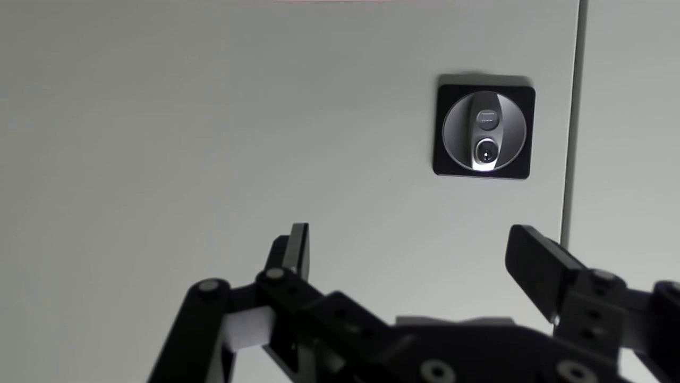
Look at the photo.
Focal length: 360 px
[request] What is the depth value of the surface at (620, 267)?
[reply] about 13.1 in
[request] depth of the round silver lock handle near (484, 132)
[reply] about 12.8 in
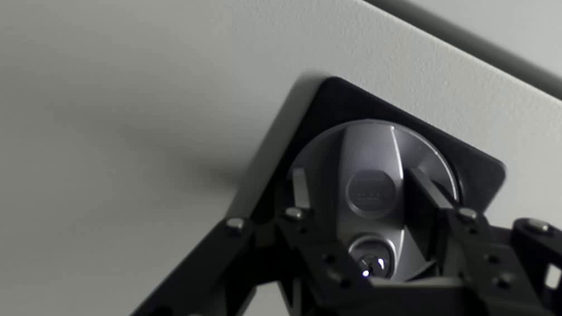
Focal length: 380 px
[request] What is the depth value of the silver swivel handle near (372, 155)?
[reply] about 6.3 in
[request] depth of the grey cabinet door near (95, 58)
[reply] about 6.7 in
